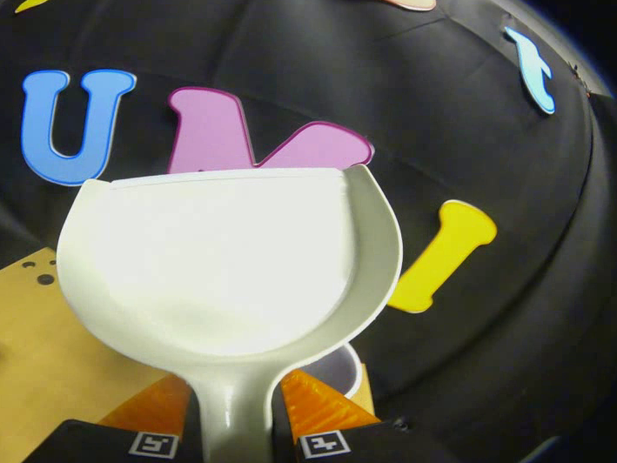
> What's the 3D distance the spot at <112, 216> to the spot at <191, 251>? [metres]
roughly 0.066 metres
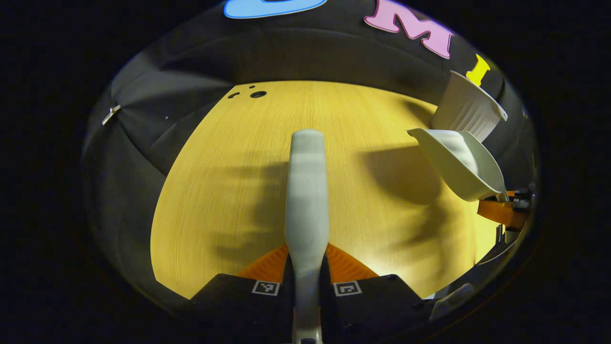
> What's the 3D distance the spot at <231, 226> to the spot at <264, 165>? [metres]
roughly 0.126 metres
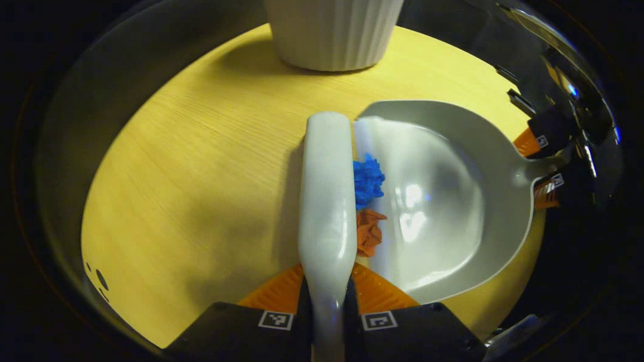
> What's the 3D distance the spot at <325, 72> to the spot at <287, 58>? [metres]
roughly 0.062 metres
